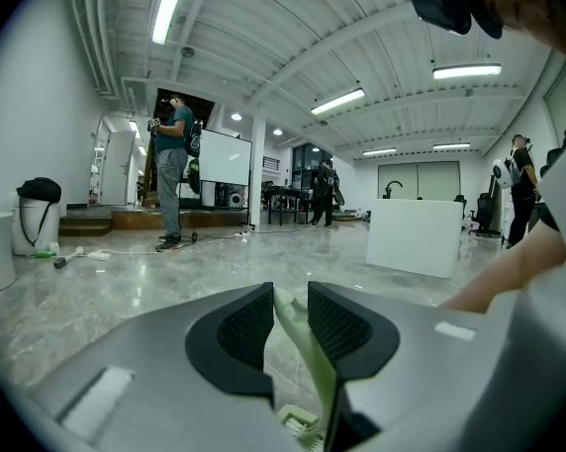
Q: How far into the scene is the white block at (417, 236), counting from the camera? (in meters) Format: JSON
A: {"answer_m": 0.87}
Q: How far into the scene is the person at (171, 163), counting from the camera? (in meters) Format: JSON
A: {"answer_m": 1.18}
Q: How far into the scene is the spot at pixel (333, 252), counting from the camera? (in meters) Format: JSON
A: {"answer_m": 1.48}
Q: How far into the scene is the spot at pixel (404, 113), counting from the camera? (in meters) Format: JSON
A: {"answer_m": 2.31}
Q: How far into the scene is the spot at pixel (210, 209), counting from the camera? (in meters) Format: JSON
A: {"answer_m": 2.85}
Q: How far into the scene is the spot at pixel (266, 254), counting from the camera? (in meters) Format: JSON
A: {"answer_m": 1.38}
